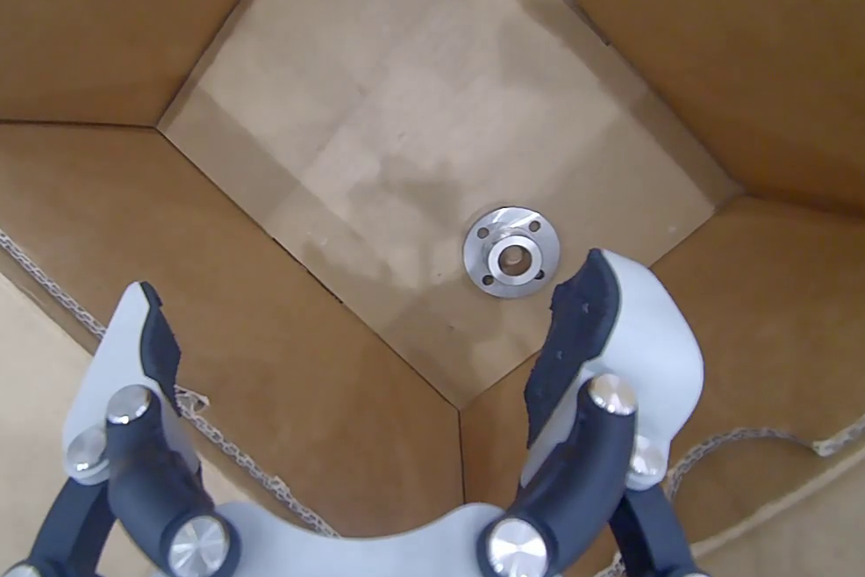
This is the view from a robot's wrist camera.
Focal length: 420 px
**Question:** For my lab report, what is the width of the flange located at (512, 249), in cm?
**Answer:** About 5.7 cm.

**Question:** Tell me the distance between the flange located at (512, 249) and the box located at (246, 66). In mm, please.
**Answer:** About 198 mm.

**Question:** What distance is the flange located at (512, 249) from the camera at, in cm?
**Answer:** About 25.4 cm.

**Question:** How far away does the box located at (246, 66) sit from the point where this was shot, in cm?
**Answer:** About 25.6 cm.

